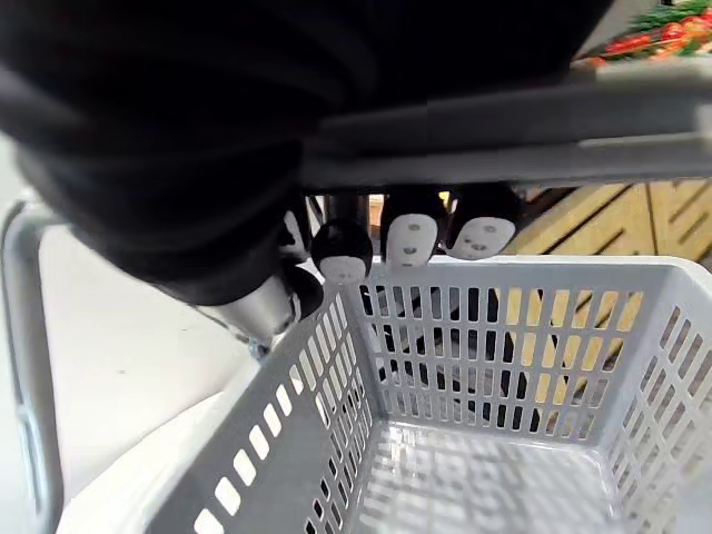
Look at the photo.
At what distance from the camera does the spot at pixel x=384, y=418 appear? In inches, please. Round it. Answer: 14
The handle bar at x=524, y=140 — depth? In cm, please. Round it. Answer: 6
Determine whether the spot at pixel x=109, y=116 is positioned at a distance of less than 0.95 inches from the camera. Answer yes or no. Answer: no
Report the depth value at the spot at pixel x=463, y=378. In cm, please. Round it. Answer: 30
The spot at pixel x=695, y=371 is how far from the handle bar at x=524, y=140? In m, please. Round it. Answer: 0.22
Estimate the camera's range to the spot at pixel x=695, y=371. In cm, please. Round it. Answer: 19
